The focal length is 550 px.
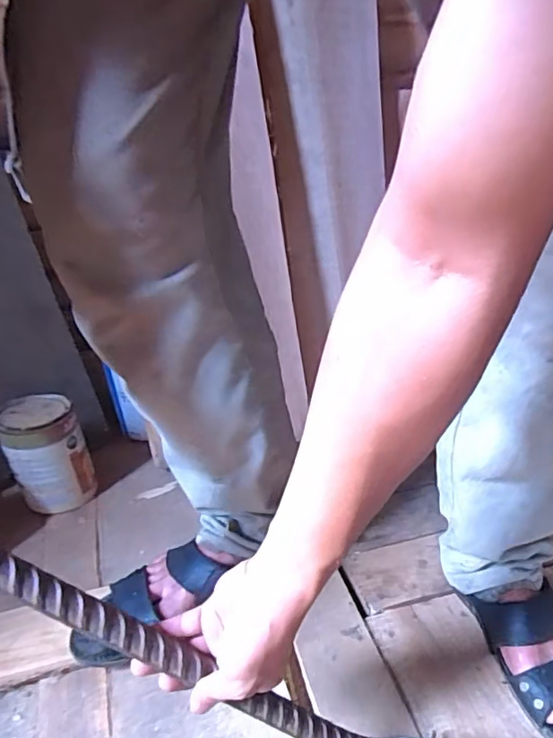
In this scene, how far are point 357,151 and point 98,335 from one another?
0.61 meters

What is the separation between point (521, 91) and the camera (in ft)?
0.61

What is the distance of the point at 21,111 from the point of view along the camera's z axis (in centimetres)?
43.1

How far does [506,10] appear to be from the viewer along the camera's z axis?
0.601ft

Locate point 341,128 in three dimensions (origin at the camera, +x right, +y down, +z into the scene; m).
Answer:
(0.105, -0.346, 0.913)

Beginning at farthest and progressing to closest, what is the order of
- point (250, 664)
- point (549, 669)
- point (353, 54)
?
point (353, 54)
point (549, 669)
point (250, 664)

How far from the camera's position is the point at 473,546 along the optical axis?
505mm

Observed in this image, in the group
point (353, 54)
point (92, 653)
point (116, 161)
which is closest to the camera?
point (116, 161)

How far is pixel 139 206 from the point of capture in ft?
1.42

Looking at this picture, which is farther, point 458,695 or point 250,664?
point 458,695

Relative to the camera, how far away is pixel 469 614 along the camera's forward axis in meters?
0.58

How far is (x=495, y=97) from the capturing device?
0.625 feet

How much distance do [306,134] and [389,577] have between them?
655mm

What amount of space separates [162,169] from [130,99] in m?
0.04

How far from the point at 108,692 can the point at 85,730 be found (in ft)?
0.13

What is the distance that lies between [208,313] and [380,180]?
56.0 centimetres

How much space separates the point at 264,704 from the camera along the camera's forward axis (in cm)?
37.8

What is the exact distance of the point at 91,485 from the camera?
82.6 cm

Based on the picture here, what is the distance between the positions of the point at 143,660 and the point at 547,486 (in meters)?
0.36

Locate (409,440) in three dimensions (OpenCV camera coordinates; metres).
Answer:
(0.068, 0.038, 0.273)

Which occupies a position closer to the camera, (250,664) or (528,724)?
(250,664)

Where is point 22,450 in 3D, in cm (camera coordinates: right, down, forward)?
(-32.2, 11.5, 74.5)
